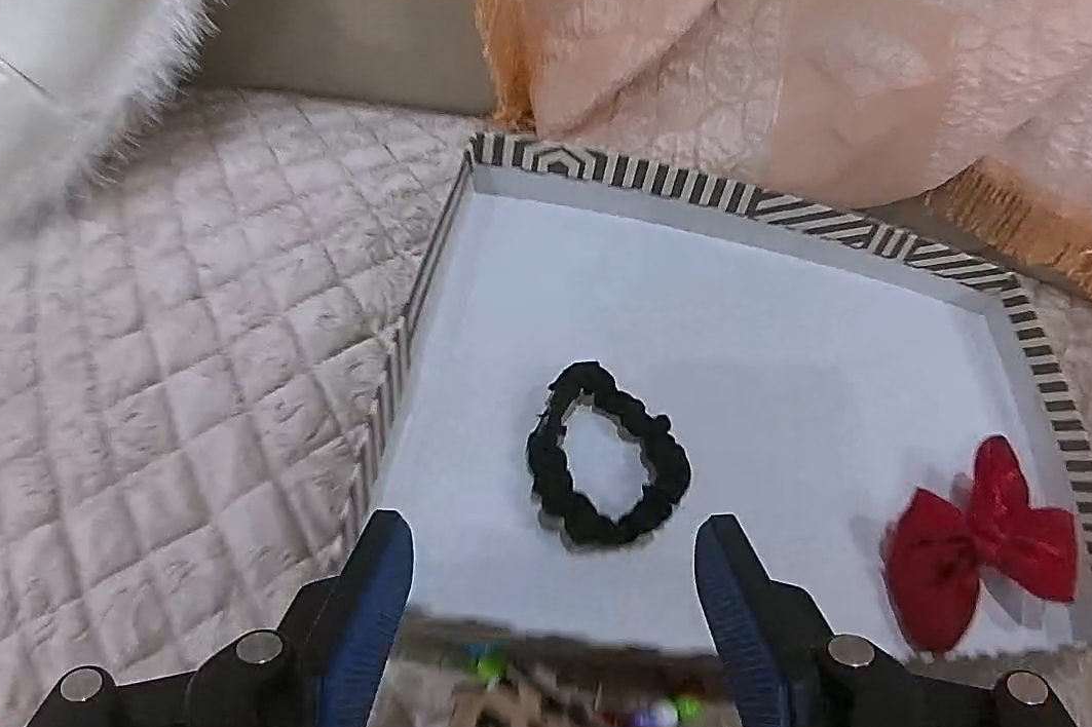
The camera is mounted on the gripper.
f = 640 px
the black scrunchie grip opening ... 5.8 centimeters
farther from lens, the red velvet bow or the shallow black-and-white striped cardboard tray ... the shallow black-and-white striped cardboard tray
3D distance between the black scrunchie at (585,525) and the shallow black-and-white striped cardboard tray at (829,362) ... 15.5 centimeters
